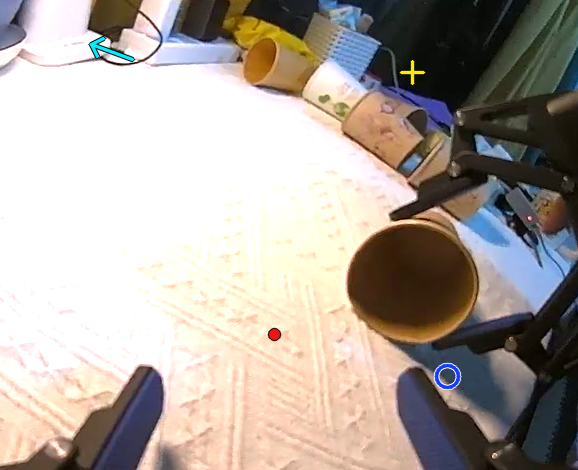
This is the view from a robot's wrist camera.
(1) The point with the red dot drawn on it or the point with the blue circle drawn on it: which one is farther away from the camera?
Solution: point with the blue circle drawn on it
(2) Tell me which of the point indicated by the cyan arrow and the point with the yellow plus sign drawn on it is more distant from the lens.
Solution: point with the yellow plus sign drawn on it
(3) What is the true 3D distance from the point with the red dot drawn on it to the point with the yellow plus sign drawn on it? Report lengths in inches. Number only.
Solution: 49.9
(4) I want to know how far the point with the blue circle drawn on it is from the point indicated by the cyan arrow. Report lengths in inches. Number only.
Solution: 18.0
